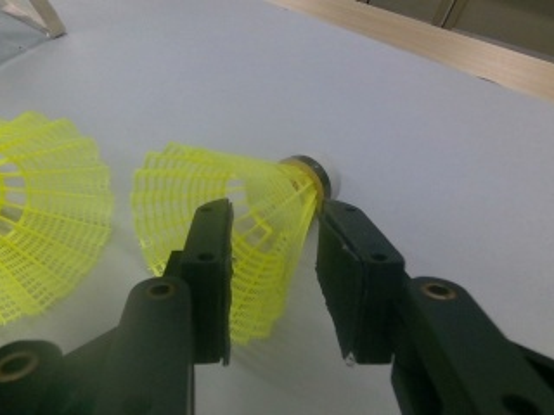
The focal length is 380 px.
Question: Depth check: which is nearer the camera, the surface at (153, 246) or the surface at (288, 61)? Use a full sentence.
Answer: Of the two, the surface at (153, 246) and the surface at (288, 61), the one nearest the camera is the surface at (153, 246).

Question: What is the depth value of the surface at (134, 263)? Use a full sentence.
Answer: The camera depth at the surface at (134, 263) is 142mm.

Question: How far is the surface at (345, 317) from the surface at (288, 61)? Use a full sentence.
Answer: The distance from the surface at (345, 317) to the surface at (288, 61) is 198mm.

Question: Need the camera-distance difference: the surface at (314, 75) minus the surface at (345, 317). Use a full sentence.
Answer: The offset in depth of the surface at (314, 75) relative to the surface at (345, 317) is 154mm.

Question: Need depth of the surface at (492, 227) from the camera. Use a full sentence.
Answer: Relative to the camera, the surface at (492, 227) sits at a depth of 178mm.

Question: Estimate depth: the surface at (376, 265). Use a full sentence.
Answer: As far as I can tell, the surface at (376, 265) is 73mm from the camera.

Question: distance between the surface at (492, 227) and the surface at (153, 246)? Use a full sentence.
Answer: The direct distance between the surface at (492, 227) and the surface at (153, 246) works out to 148mm.

